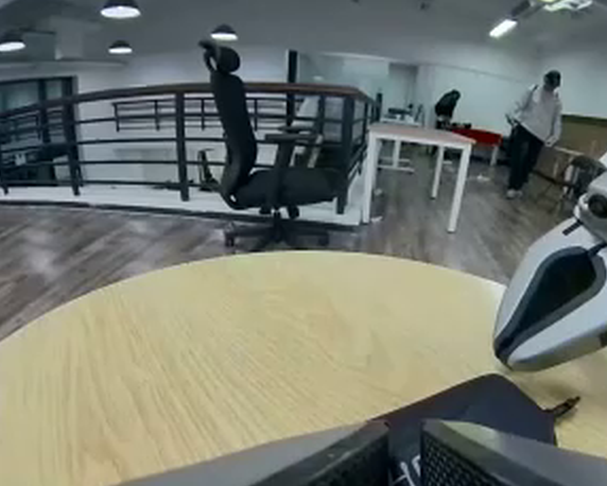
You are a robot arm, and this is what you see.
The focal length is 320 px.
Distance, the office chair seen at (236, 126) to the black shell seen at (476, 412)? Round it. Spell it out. one hundred seventy-six centimetres
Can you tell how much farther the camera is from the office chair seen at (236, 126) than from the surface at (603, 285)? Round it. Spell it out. one hundred fifty-five centimetres
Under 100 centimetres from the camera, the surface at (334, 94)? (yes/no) no
